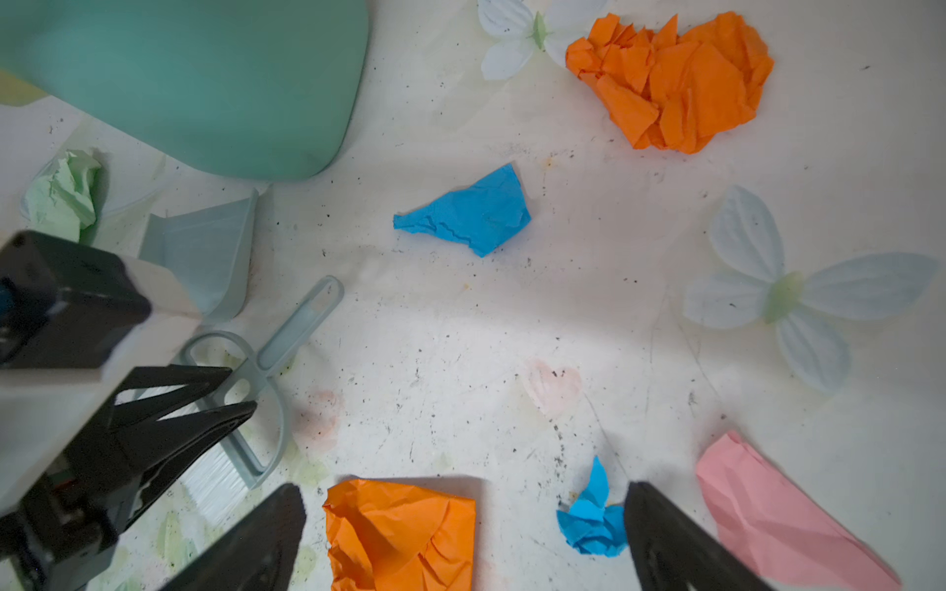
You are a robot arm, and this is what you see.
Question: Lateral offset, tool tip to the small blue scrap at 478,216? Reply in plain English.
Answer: About 1.3 cm right.

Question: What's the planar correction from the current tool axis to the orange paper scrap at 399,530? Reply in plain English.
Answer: Shift 4.0 cm left and 12.6 cm down.

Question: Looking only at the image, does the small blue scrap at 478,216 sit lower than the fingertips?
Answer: No.

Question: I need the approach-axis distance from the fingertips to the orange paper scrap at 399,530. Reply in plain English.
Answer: Roughly 7.1 cm.

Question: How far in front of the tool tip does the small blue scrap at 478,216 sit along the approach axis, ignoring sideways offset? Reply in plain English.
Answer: Around 17.8 cm to go.

